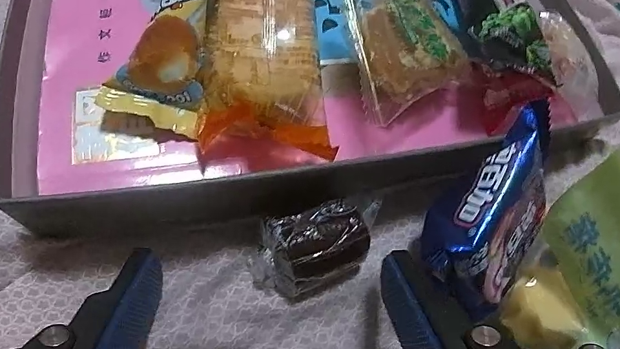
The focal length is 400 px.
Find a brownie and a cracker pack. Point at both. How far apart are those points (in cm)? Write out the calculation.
Brownie: pixel (316, 249), depth: about 11.5 cm
Cracker pack: pixel (263, 46), depth: about 13.4 cm
Gap in the image plane: about 6.7 cm
Depth gap = 13.4 - 11.5 = 1.9 cm
Straight-line distance = sqrt(gap in the image plane^2 + depth gap^2) = sqrt(6.7^2 + 1.9^2) = 7.0 cm
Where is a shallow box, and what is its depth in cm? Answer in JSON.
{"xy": [167, 207], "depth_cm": 11.2}
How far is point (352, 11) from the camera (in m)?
0.145
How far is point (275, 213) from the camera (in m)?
0.135
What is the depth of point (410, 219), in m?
0.146
